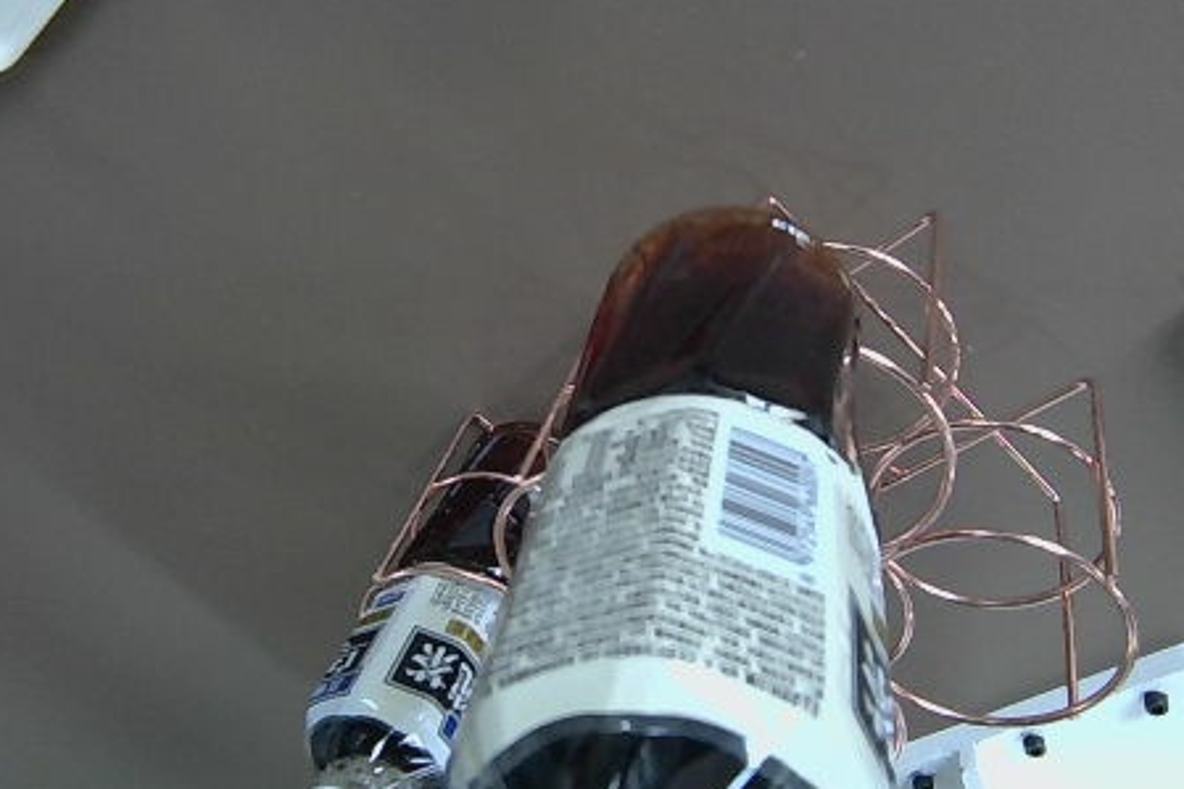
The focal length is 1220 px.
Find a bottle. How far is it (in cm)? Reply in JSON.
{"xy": [676, 782], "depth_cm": 14.8}
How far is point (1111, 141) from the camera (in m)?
0.42
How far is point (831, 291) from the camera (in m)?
0.27
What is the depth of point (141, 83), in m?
0.48
